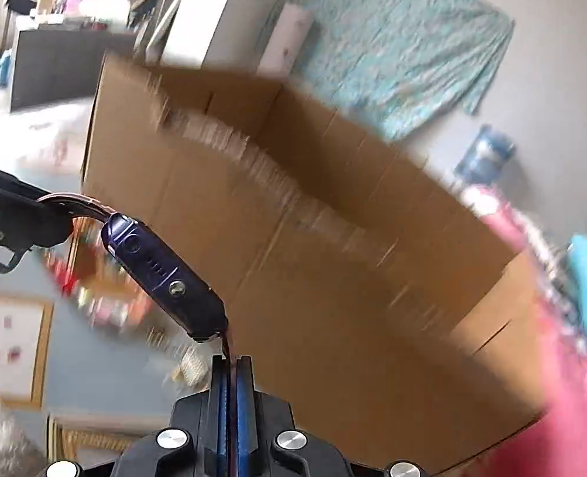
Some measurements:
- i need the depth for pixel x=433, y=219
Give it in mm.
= 280
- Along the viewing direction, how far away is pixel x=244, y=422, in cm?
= 7.7
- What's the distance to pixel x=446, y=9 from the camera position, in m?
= 1.561
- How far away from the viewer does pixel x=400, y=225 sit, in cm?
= 29.1
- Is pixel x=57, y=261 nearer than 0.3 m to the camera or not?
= Yes.
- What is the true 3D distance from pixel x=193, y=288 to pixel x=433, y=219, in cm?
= 23.2
